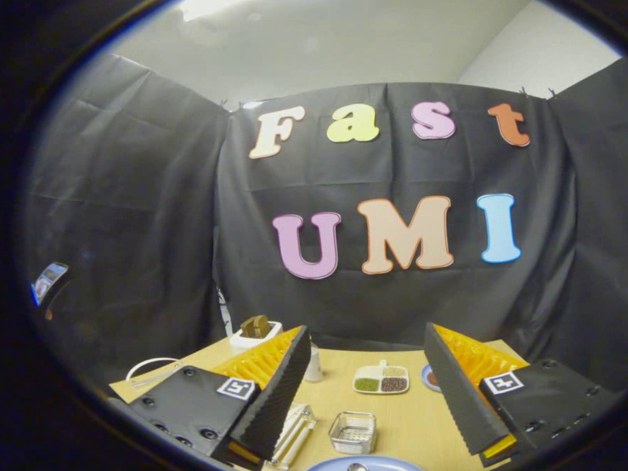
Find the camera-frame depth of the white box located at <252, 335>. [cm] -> 63.4 cm
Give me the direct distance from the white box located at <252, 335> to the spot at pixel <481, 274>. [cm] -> 83.1 cm
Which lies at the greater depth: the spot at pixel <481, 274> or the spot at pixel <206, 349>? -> The spot at pixel <206, 349>
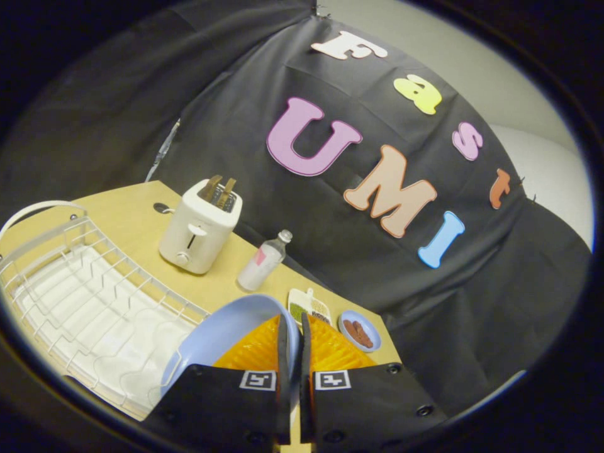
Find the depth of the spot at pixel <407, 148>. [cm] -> 71.2 cm
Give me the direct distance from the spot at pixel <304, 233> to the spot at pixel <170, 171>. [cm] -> 63.5 cm
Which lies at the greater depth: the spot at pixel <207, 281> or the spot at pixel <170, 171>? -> The spot at pixel <170, 171>
